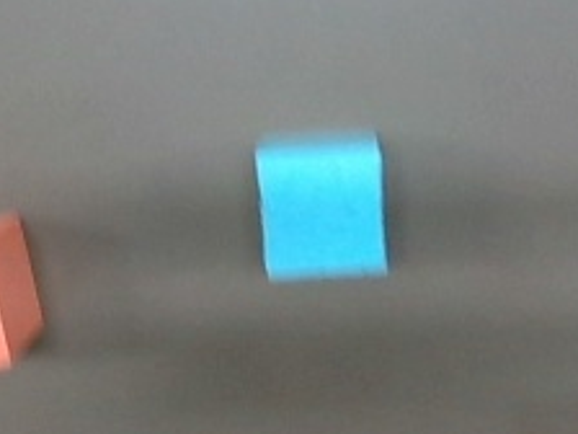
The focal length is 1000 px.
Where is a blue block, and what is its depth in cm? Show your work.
Position in the image: (316, 179)
Endpoints: (260, 209), (384, 204)
Size in the image = √((384 − 260)² + (209 − 204)²) = 124 px
True size ≈ 5.8 cm
Distance = focal length × true size / size in the image = 1000 × 5.8 / 124 = 46.8 cm
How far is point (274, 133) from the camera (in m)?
0.53
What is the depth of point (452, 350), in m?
0.55
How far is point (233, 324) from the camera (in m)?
0.54
